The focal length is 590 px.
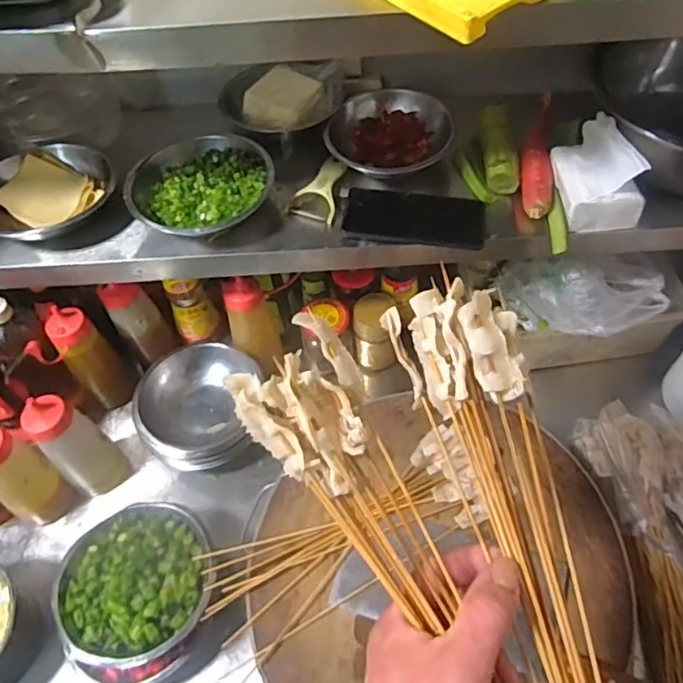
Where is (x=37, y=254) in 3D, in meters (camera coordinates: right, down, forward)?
(-0.359, -0.107, 0.717)

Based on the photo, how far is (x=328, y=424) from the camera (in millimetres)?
329

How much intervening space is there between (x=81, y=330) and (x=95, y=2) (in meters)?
0.439

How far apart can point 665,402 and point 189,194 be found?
73.1 centimetres

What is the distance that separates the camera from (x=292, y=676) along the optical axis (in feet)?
2.111

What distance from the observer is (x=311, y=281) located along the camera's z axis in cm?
89.9

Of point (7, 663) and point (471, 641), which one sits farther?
point (7, 663)

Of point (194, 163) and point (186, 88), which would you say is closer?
point (194, 163)

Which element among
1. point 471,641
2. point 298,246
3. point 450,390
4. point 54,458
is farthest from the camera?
point 54,458

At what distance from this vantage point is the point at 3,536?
830 mm

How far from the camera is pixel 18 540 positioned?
32.73 inches

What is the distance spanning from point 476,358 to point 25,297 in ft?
2.264

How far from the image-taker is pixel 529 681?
0.340m

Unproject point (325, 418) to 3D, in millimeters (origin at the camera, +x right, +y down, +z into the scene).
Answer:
(-8, 40, 329)

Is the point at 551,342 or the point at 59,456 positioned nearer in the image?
the point at 59,456

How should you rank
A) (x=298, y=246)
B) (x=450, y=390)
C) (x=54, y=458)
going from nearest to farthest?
(x=450, y=390) → (x=298, y=246) → (x=54, y=458)

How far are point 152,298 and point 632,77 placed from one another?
0.737 metres

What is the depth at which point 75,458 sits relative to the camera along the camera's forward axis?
79.4cm

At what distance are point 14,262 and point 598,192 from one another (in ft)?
2.223

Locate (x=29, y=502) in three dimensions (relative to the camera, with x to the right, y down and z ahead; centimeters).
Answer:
(-38.5, 19.3, 79.3)

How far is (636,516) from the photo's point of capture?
73.2 centimetres

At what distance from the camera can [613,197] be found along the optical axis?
629mm

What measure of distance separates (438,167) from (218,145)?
300mm
